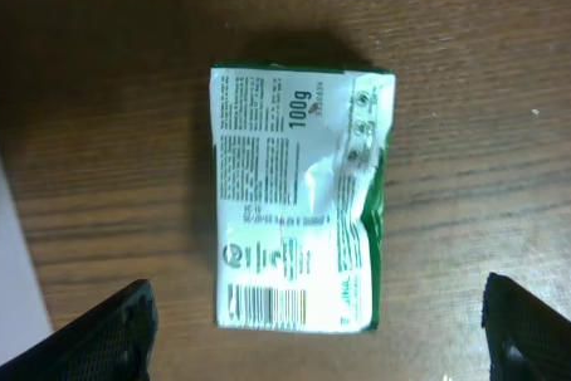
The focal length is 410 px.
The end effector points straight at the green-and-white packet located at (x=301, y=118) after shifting 0.1 cm to the left and 3.1 cm up.
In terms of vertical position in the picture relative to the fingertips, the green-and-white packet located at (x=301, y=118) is further up.
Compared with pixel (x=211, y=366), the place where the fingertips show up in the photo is higher.
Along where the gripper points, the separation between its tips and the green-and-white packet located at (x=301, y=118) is 4.0 cm.
